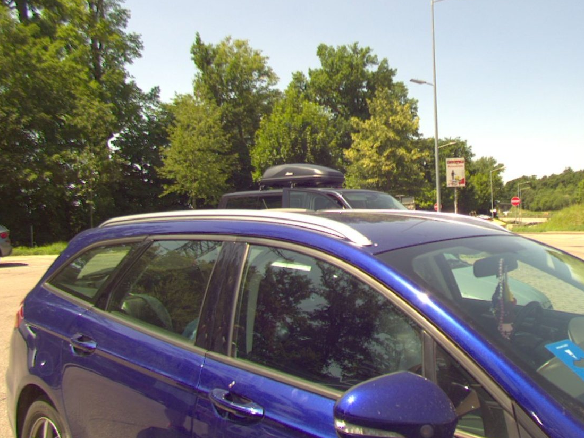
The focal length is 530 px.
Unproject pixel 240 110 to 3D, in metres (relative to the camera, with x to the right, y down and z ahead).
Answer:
(-4.30, -9.26, 47.37)

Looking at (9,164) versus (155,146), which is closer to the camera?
(9,164)

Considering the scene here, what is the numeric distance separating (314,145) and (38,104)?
51.7 ft

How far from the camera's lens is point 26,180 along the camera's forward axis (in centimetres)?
2595

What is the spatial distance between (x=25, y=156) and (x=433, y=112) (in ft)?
65.5

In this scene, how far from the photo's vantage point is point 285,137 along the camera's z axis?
34.9m

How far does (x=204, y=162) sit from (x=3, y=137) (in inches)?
403

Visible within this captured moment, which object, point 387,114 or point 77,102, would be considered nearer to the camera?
point 387,114

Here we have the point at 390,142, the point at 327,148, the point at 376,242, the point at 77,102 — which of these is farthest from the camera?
the point at 327,148

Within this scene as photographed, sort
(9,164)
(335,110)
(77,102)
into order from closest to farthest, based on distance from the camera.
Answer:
(9,164)
(77,102)
(335,110)

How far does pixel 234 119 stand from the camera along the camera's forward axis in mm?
46714

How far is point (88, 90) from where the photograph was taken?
1294 inches

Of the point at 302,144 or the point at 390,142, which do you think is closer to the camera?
the point at 390,142

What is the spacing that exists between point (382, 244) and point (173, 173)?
38155 mm

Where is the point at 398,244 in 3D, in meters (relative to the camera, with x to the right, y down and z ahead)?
(0.50, 0.12, 2.45)

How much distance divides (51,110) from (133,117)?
45.0 ft

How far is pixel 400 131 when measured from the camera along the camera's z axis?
2488cm

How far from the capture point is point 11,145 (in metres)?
29.1

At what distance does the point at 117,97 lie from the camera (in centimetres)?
3814

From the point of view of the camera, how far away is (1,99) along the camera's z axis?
87.4 ft

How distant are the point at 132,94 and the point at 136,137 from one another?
2934 mm

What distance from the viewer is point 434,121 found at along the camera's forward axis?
26.3 metres

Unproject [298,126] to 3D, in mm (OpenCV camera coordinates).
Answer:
(507, -5863, 34535)
